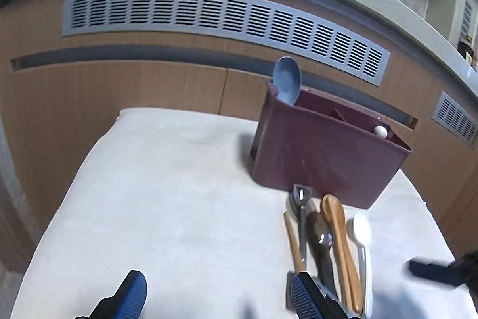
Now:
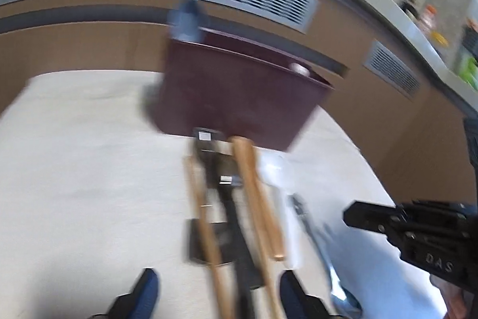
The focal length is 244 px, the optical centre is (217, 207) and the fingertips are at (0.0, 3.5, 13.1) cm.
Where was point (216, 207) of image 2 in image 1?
[308, 262]
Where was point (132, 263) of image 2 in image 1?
[237, 310]
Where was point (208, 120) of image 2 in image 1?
[301, 176]
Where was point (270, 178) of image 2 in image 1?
[355, 237]
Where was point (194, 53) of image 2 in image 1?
[294, 115]
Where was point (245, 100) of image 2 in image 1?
[336, 160]
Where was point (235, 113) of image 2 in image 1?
[325, 171]
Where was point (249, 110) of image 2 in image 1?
[339, 170]
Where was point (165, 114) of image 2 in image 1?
[264, 168]
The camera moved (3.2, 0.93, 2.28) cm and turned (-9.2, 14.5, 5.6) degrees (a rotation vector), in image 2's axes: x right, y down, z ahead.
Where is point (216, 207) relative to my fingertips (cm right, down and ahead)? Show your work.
Match in image 1: (308, 262)
Lens distortion: too large to triangulate
Estimated depth ≈ 19.9 cm
Right of the camera = (x − centre x) × depth ÷ focal length = (216 − 217) × 19.9 ÷ 244 = -0.1 cm
Down from the camera = (y − centre y) × depth ÷ focal length = (207 − 207) × 19.9 ÷ 244 = 0.0 cm
Offset = (right, down, depth) − fingertips = (-0.1, 0.0, 19.9) − (0.0, 3.5, 13.1) = (-0.1, -3.5, 6.8) cm
Would the fingertips close on that exact spot? no
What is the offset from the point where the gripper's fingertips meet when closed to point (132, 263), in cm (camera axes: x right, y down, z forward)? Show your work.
Match in image 1: (237, 310)
Lens distortion: too large to triangulate
Estimated depth ≈ 14.8 cm
Right of the camera ≈ -5.5 cm
Down from the camera ≈ 3.6 cm
Offset = (right, down, depth) − fingertips = (-5.5, 3.6, 14.8) − (0.0, 3.5, 13.1) = (-5.5, 0.1, 1.7) cm
Would the fingertips close on that exact spot? no
